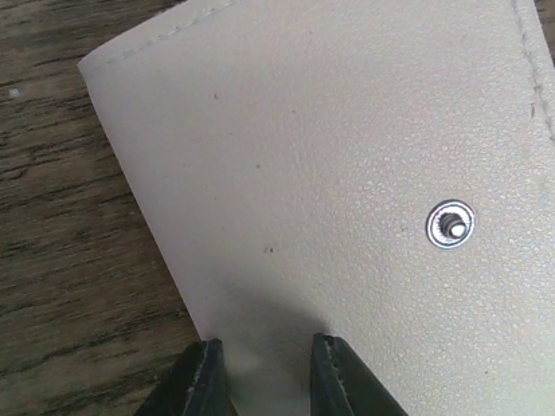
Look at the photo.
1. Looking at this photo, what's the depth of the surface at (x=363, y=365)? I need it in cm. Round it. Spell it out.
eight centimetres
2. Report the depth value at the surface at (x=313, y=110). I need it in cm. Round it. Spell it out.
eight centimetres
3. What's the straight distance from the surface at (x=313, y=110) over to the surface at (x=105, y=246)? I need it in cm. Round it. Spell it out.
five centimetres
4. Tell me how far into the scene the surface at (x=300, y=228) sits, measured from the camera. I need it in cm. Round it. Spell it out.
nine centimetres
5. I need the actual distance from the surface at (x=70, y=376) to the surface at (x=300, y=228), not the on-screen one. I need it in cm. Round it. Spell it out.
five centimetres
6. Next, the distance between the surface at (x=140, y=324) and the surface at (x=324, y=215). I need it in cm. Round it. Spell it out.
four centimetres
